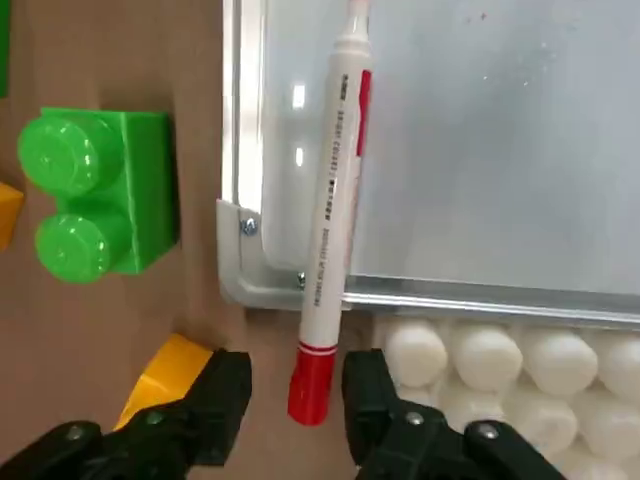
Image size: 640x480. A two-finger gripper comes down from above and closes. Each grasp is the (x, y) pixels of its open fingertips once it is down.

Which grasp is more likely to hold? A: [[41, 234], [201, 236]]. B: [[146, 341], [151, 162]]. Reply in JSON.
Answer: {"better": "A", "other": "finger_hits_object"}

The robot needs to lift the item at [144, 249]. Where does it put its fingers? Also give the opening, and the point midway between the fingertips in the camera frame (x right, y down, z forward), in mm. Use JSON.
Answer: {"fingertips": [[91, 91], [134, 282]], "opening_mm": 78, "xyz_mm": [-84, -20, 155]}

